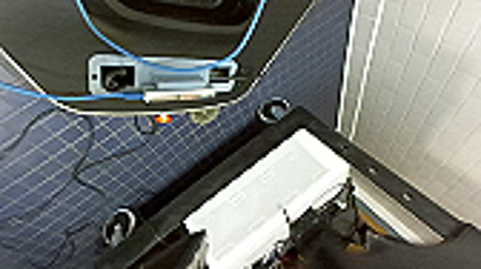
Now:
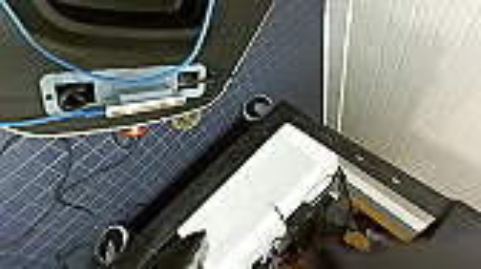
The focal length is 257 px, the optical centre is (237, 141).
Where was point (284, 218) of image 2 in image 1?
[290, 222]
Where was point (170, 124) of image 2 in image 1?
[188, 117]
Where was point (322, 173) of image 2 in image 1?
[332, 181]
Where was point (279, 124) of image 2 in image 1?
[294, 129]
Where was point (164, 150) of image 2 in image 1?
[179, 141]
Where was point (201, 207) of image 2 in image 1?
[210, 201]
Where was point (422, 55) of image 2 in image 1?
[446, 75]
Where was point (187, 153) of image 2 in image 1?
[200, 147]
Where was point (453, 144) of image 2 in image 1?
[467, 168]
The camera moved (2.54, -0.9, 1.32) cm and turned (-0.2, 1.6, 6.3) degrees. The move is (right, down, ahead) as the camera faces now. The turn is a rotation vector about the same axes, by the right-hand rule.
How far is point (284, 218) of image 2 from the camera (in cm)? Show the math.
Same point in image 1: (290, 222)
Lens distortion: small
Without the rotation = (290, 222) rotated by (0.2, -1.6, -6.3) degrees = (291, 215)
Parallax in x = 291 - 284 = 7 px, too small to triangulate
Depth ≈ 84.0 cm
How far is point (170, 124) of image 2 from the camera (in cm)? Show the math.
Same point in image 1: (188, 117)
Lens distortion: small
Without the rotation = (188, 117) rotated by (0.2, -1.6, -6.3) degrees = (178, 122)
Parallax in x = 178 - 170 = 8 px, too small to triangulate
Depth ≈ 88.9 cm
